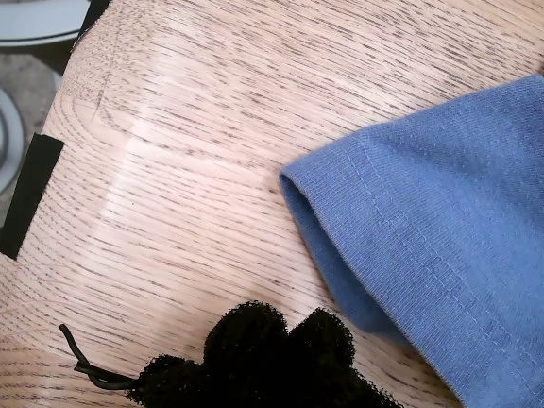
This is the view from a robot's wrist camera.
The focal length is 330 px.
(1) How far from the camera would you say pixel x=123, y=50 is? Report lengths in m.
Solution: ~0.102 meters
(2) Between pixel x=123, y=50 and pixel x=296, y=274, what's the distance? Report lengths in m.
Solution: ~0.089 meters
(3) Determine whether pixel x=216, y=73 is located at a distance greater than 0.06 meters from the camera.
Solution: yep
(4) Find the depth of pixel x=521, y=198. Report lengths in m.
Solution: ~0.110 meters
(5) depth from camera for pixel x=296, y=274
Report lengths in m.
Solution: ~0.106 meters
(6) For this image, determine the depth of pixel x=107, y=167. Report lengths in m.
Solution: ~0.100 meters
(7) Estimate depth: pixel x=272, y=8. Report lengths in m.
Solution: ~0.108 meters
(8) What is the distance between the camera and pixel x=473, y=74? Report lengths in m.
Solution: ~0.117 meters
